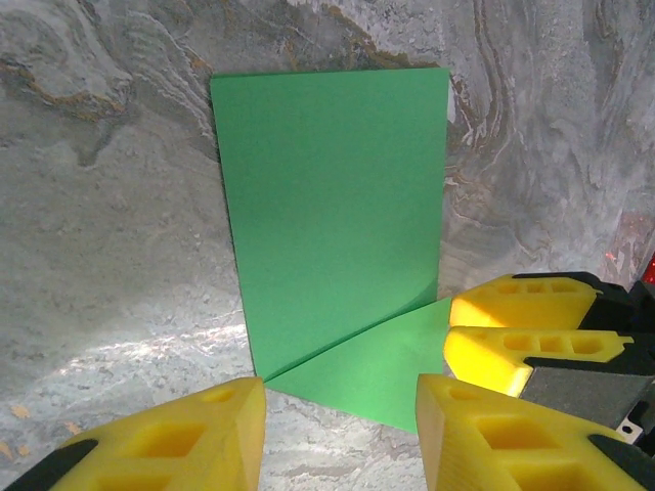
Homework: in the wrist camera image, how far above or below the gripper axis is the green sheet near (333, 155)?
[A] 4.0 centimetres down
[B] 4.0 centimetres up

B

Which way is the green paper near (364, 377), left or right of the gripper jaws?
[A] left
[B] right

B

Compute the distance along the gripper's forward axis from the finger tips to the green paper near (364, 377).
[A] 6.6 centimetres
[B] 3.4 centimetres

A

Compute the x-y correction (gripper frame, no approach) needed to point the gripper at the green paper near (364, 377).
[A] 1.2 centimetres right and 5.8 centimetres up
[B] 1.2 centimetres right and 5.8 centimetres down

B

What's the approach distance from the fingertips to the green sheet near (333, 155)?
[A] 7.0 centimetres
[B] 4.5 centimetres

A

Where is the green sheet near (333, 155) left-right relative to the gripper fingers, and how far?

0.2 centimetres left

